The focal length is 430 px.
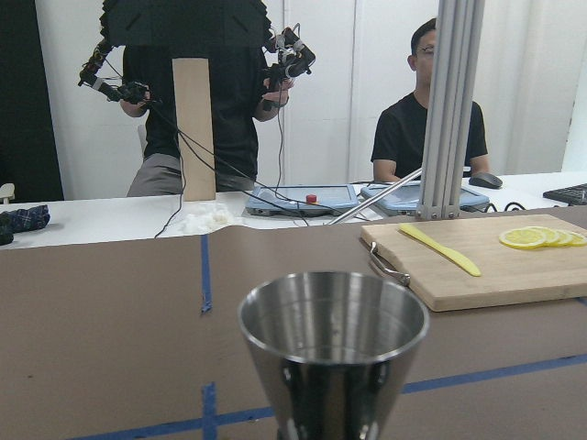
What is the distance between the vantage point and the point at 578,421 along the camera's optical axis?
0.987ft

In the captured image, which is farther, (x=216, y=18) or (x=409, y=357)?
(x=216, y=18)

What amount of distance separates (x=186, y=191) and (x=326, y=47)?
1.623 m

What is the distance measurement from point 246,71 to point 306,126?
43.21 inches

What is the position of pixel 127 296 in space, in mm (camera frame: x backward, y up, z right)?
(-484, -84, -189)

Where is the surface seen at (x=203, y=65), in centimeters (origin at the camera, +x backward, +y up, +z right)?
(-115.9, 42.7, -24.7)

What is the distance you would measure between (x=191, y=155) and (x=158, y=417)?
0.981 metres

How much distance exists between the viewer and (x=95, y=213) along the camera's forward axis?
114.3 cm

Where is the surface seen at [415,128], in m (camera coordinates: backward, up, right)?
(-1.769, 0.388, 0.501)

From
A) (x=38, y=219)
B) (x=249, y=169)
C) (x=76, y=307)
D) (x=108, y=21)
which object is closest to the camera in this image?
(x=76, y=307)

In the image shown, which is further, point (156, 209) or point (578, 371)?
point (156, 209)

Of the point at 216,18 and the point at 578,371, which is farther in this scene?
the point at 216,18

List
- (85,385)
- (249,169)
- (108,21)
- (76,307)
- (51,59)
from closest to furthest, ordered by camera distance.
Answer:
(85,385) → (76,307) → (108,21) → (249,169) → (51,59)

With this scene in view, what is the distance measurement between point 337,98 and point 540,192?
4.943ft

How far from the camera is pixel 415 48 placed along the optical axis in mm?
1746

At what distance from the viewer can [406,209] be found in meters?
1.085

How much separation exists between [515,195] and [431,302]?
100.9cm

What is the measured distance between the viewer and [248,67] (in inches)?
60.23

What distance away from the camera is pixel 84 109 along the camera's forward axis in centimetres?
227.9

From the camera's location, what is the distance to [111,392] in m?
0.333

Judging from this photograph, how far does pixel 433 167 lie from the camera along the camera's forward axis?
693 mm

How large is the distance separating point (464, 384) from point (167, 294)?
0.321m

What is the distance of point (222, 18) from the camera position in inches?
44.32
